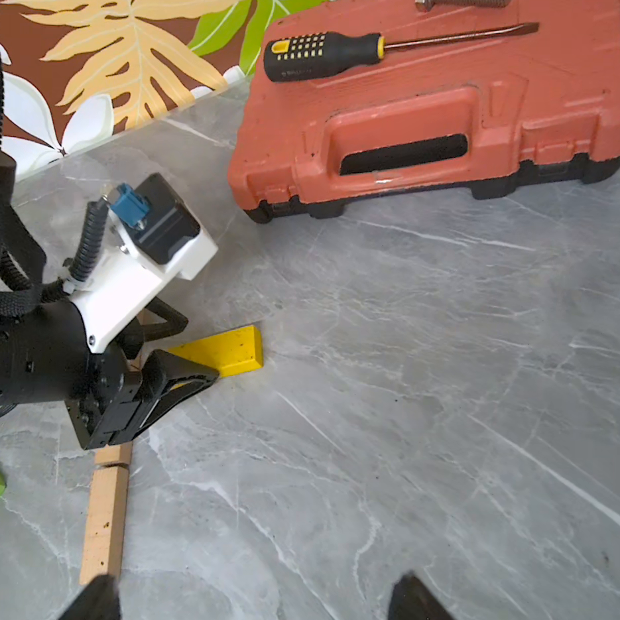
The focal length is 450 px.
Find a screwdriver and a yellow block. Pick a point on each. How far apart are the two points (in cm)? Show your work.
Screwdriver: at (321, 55), depth ≈ 33.9 cm
Yellow block: at (229, 351), depth ≈ 34.2 cm
Gap in the image plane ≈ 22.1 cm
Depth gap = 34.2 − 33.9 = 0.3 cm
Distance = √(gap in the image plane² + depth gap²) = √(22.1² + 0.3²) = 22.1 cm
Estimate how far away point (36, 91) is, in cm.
55.9
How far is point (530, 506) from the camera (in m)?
0.24
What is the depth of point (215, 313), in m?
0.38
